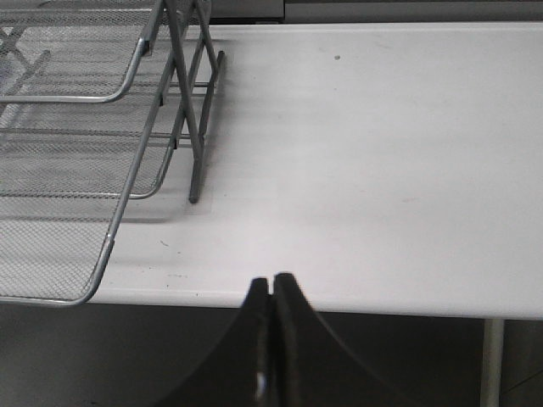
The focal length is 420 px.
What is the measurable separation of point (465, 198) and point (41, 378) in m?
1.057

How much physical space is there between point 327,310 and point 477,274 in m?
0.153

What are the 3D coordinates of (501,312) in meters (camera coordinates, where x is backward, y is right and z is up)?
(-0.396, 0.219, -0.111)

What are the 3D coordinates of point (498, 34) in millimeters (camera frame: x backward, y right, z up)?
(-647, 352, 245)

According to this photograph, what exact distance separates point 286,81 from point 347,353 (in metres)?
0.563

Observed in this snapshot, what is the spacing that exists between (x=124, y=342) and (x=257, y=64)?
801mm

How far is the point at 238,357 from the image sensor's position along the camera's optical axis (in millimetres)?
75

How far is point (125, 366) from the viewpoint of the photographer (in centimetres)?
103.4

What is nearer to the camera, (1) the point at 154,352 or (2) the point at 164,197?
(2) the point at 164,197

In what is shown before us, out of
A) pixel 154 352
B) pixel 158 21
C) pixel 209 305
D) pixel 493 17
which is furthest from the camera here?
pixel 154 352

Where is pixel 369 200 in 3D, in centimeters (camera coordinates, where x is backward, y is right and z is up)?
(-47.5, 11.4, -0.8)

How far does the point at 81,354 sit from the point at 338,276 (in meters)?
0.898

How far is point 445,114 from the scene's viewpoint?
1.809ft

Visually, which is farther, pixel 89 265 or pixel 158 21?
pixel 89 265

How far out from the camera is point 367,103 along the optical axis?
571 mm

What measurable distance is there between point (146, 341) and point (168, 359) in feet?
0.274

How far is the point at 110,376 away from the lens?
102.4 cm

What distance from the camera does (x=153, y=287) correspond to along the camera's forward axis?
0.425 metres

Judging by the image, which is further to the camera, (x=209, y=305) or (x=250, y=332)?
(x=209, y=305)

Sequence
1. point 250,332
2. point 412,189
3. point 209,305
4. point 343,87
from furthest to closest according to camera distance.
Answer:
point 343,87 > point 412,189 > point 209,305 > point 250,332

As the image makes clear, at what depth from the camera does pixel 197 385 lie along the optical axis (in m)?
0.067

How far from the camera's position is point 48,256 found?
17.79 inches

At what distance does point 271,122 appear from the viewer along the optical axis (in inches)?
21.95
